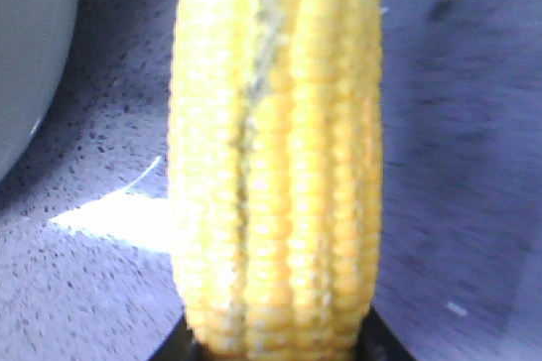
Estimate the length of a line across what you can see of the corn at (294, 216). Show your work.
True size ≈ 3.8 cm
Edge pixels: (174, 216), (379, 216)
Size in pixels = 379 - 174 = 205 px
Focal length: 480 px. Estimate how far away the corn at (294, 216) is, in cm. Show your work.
Depth = focal length · true size / size in pixels = 480 · 3.8 / 205 = 8.9 cm
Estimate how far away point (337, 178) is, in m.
0.08
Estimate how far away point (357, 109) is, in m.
0.09
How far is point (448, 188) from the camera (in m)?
0.18
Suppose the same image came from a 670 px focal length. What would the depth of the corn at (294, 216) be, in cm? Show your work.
Depth = focal length · true size / size in pixels = 670 · 3.8 / 205 = 12.4 cm
